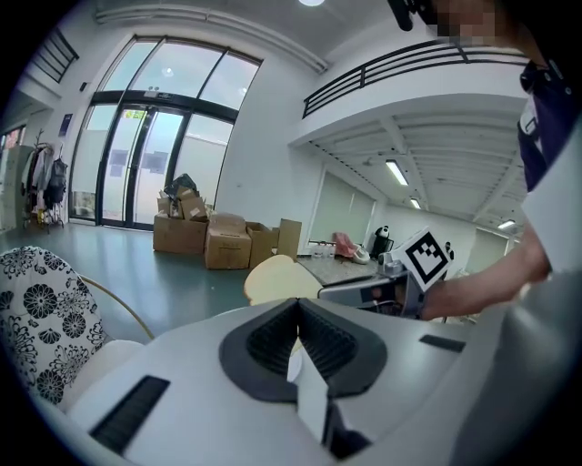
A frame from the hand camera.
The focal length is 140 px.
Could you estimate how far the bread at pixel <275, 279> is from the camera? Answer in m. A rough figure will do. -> approx. 0.2 m
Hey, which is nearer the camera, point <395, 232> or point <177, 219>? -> point <177, 219>
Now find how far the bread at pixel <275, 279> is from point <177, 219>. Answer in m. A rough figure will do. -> approx. 2.1 m
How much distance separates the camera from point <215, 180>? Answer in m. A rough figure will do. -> approx. 2.5 m
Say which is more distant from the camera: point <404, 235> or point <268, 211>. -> point <404, 235>
